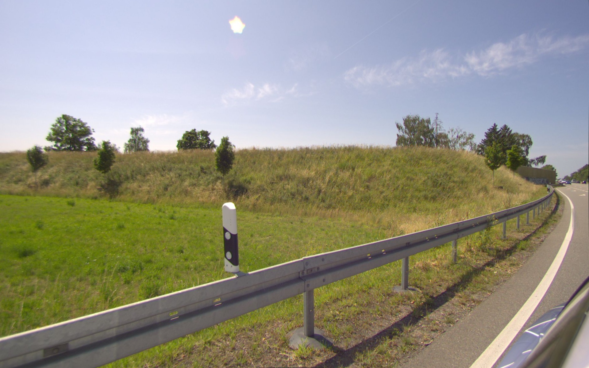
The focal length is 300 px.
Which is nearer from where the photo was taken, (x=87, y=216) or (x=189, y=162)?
(x=87, y=216)

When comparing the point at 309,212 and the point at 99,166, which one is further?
the point at 99,166

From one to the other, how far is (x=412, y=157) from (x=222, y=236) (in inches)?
1006

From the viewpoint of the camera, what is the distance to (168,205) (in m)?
30.9

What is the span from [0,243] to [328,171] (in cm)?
2516

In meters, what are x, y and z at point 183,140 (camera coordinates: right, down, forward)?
(-20.03, -7.14, 56.95)

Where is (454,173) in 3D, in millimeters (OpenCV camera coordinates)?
(18131, -734, 33737)

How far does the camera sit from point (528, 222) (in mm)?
11135

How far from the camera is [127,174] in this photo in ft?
125

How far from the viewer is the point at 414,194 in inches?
1129

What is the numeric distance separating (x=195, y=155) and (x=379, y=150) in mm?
23304

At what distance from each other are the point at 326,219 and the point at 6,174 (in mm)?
48978

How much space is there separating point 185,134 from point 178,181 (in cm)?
2582

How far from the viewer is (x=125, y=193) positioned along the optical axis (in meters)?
34.7

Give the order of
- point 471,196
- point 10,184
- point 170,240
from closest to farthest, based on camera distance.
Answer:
point 170,240
point 471,196
point 10,184

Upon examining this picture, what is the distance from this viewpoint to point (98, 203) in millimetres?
31700

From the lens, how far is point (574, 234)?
8614mm

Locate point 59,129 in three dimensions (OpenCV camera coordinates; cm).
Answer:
(-4432, -938, 5848)

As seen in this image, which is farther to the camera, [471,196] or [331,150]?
[331,150]

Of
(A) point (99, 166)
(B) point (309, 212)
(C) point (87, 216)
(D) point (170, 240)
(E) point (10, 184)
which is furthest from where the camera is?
(E) point (10, 184)

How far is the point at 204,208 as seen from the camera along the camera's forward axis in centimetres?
2940

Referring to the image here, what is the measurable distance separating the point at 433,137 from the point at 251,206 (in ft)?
210

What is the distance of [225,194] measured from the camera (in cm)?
3124
